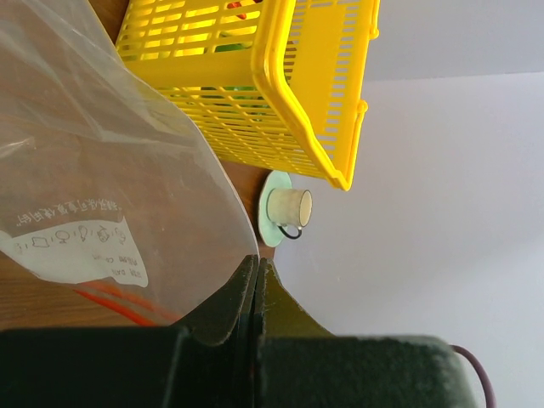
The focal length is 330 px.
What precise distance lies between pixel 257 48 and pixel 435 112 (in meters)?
0.753

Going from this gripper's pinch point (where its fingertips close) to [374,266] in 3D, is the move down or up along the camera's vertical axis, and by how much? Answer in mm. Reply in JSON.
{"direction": "down", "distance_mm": 125}

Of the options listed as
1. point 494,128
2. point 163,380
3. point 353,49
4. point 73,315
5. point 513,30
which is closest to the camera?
point 163,380

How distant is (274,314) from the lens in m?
0.086

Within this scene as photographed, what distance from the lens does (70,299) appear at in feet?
1.212

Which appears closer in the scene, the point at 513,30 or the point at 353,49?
the point at 353,49

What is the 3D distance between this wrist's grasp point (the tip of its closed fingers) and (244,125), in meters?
0.268

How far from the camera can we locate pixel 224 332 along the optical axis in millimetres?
70

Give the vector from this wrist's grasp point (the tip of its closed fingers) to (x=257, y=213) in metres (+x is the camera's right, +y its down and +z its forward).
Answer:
(-0.035, -0.009, 0.596)

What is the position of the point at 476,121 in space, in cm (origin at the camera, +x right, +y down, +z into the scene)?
(49.3, -21.2, 81.2)

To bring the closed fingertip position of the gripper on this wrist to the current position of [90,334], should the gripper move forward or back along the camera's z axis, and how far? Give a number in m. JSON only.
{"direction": "back", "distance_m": 0.114}

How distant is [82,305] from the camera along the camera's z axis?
1.254 ft

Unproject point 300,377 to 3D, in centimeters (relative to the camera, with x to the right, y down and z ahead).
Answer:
(0.2, 1.7, 3.2)

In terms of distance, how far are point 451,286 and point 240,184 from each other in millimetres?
529

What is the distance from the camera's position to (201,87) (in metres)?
0.330

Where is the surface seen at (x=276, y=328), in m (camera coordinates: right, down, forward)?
(0.000, 0.028, 0.076)

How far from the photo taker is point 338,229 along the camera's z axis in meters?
0.888

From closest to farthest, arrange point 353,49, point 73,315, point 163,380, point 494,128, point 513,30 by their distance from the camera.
point 163,380 < point 73,315 < point 353,49 < point 513,30 < point 494,128

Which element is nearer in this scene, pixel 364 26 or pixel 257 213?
pixel 364 26

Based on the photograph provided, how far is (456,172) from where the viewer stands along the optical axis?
31.62 inches

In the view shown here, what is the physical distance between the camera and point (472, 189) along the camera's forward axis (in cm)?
78.0

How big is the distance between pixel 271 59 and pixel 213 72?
0.223 ft

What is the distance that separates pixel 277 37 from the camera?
0.246 metres

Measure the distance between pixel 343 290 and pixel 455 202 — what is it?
1.132 feet

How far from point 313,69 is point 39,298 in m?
0.517

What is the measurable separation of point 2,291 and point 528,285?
883mm

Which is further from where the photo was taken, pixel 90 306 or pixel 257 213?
pixel 257 213
